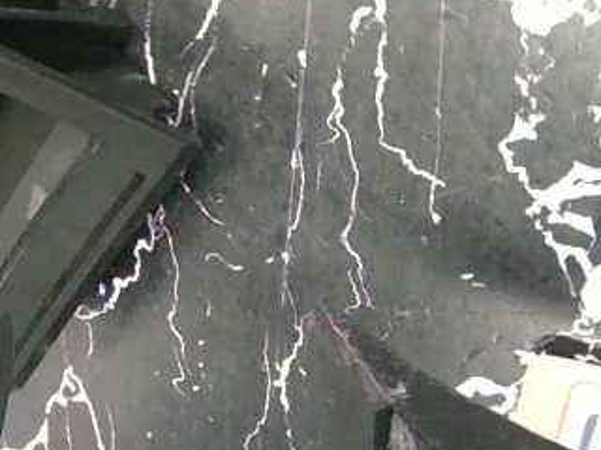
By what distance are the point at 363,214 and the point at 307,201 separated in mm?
18

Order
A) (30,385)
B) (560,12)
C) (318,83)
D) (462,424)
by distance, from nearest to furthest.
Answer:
(462,424) < (560,12) < (318,83) < (30,385)

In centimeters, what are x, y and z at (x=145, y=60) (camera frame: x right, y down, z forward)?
(-5.0, -5.3, 25.9)

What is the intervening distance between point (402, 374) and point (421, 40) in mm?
133

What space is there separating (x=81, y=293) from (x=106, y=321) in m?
0.040

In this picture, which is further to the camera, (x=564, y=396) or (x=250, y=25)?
(x=250, y=25)

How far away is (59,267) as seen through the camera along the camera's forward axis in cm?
24.0

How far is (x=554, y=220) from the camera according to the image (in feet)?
0.707

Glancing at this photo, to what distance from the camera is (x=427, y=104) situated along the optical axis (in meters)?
0.224

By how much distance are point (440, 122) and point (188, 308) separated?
103 millimetres

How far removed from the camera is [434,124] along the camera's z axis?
0.736ft

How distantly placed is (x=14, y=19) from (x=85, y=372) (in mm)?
140

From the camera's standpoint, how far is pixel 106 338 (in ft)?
0.940

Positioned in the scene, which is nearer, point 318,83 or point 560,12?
point 560,12

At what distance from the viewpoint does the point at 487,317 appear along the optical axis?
0.744ft

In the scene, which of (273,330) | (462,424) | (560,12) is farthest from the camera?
(273,330)

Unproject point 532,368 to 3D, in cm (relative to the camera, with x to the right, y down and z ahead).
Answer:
(5.8, 3.7, 21.6)

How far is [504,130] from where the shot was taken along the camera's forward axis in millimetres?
217

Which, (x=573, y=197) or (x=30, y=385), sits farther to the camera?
(x=30, y=385)

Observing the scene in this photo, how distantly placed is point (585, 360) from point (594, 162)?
51 millimetres

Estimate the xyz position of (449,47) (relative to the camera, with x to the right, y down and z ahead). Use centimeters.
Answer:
(3.8, -4.6, 21.9)

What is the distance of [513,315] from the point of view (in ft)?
0.734

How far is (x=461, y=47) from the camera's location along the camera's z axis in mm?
218
